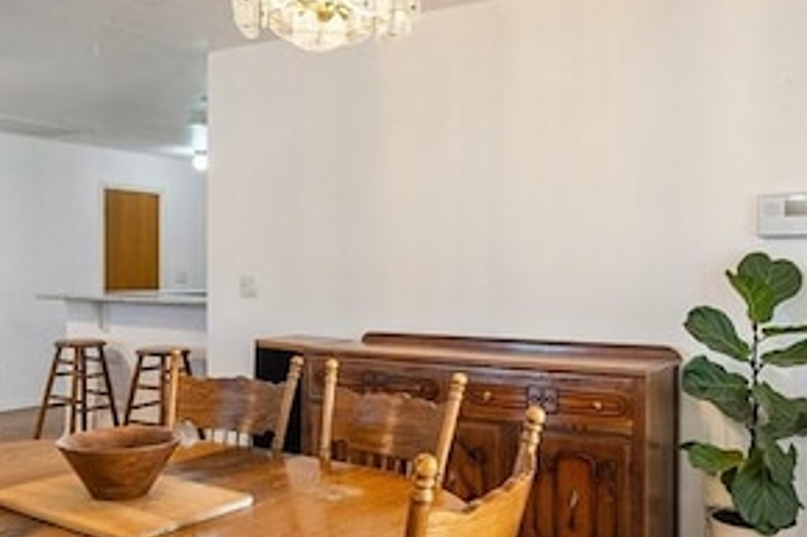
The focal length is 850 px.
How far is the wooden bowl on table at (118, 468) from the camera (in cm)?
170.6
